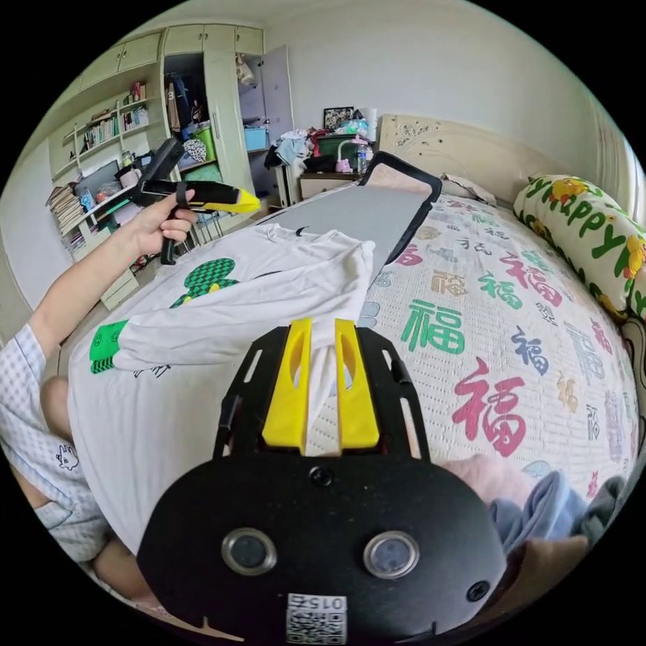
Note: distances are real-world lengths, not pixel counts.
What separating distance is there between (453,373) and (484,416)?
0.241 ft

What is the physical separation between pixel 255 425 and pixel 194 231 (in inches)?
97.78

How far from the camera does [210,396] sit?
0.21 meters

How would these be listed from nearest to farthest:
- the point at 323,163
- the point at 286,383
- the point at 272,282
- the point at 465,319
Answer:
1. the point at 286,383
2. the point at 465,319
3. the point at 272,282
4. the point at 323,163

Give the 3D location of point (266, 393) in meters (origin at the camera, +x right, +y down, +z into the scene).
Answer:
(-0.022, 0.028, 0.073)

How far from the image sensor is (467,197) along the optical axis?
3.370 ft

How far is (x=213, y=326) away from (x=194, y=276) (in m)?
0.23

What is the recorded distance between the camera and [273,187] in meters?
2.48

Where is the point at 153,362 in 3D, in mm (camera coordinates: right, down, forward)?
(-281, 64, 251)

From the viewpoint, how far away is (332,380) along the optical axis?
22.4 cm

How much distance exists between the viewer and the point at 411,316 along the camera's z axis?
0.30 m

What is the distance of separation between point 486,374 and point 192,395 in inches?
15.89

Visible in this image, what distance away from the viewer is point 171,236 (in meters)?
0.23

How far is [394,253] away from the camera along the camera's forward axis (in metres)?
0.44

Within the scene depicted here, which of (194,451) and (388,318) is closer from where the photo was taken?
(194,451)

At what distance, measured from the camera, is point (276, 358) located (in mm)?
88

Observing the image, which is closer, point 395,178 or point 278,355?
point 278,355

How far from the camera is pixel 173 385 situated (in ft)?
0.74

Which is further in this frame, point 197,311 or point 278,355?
point 197,311

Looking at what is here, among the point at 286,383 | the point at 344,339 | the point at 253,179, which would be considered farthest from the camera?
the point at 253,179

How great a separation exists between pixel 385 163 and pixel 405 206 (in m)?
0.66

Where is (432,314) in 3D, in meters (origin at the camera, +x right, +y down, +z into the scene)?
(0.184, -0.014, 0.302)

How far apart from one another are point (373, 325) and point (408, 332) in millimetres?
55
